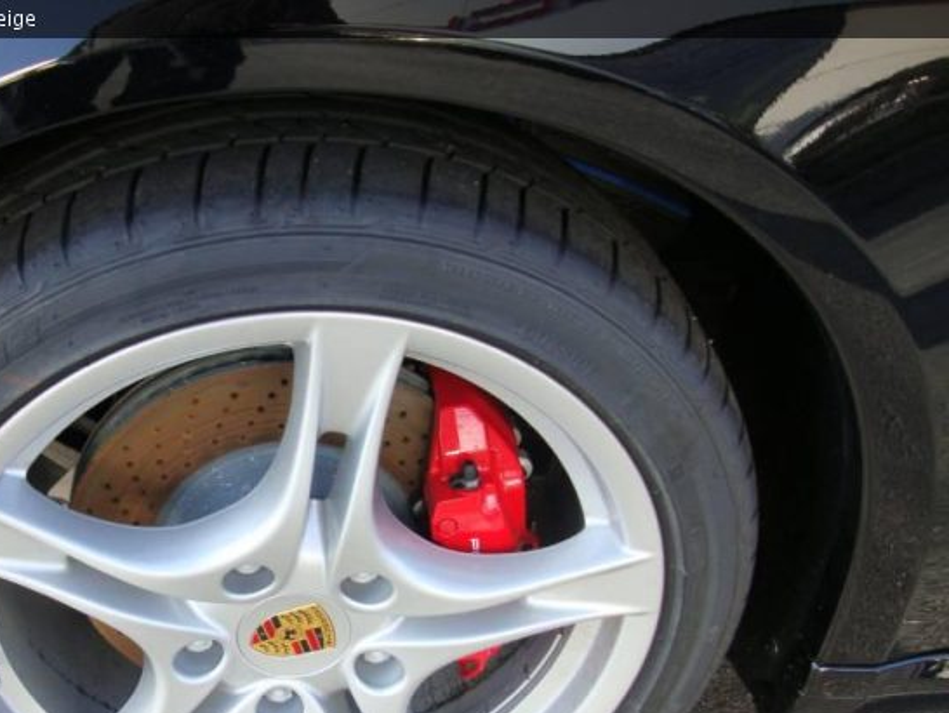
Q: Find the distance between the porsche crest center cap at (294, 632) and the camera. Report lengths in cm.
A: 127.5 centimetres
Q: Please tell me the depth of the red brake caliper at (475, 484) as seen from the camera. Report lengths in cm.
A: 130.3 centimetres
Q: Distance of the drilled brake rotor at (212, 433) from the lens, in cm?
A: 128.8 centimetres
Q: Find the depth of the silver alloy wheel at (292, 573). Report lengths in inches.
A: 48.5 inches
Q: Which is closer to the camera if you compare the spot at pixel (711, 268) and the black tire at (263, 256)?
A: The black tire at (263, 256)
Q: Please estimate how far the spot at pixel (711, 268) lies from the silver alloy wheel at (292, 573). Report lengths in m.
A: 0.376 metres
